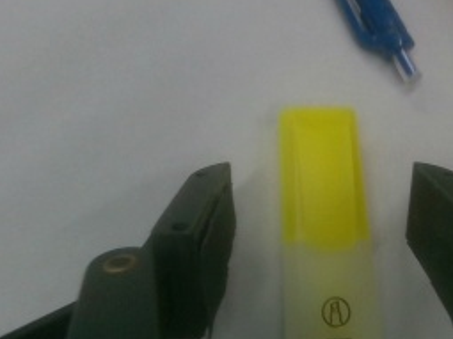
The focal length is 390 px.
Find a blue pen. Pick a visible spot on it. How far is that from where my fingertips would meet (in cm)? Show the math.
Where the fingertips would meet: pixel (317, 194), depth: about 11.4 cm
Blue pen: pixel (368, 13), depth: about 13.1 cm
Ahead = object depth - fingertip depth = 13.1 - 11.4 = 1.7 cm
Right of the fingertips: about 1.9 cm
Down from the fingertips: about -6.1 cm
Total distance = sqrt(ahead^2 + right^2 + down^2) = sqrt(1.7^2 + 1.9^2 + (-6.1)^2) = 6.6 cm
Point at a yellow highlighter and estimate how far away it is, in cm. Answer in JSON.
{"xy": [325, 213], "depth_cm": 10.5}
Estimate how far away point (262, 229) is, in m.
0.116
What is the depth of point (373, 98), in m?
0.132
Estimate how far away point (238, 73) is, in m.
0.130
